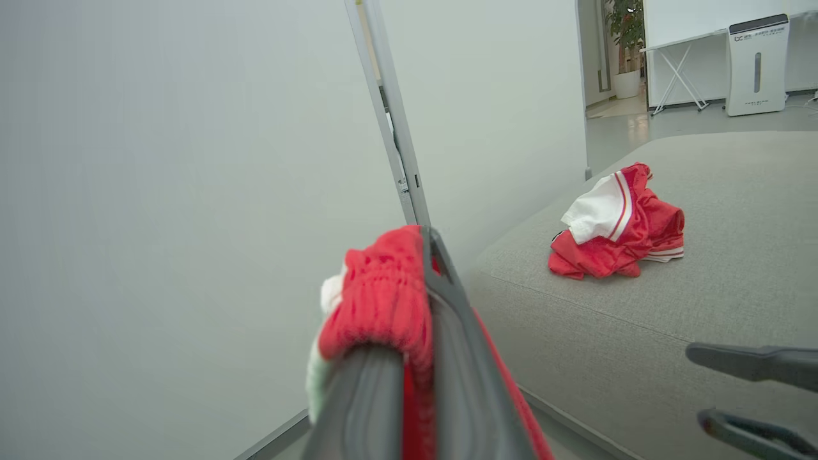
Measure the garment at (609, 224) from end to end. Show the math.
True size ≈ 16.0 cm
Opposite edges: (593, 188), (632, 276)
Apparent size = √((632 - 593)² + (276 - 188)²) = 96 px
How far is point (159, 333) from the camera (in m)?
0.55
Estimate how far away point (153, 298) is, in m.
0.54
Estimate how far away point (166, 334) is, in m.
0.56
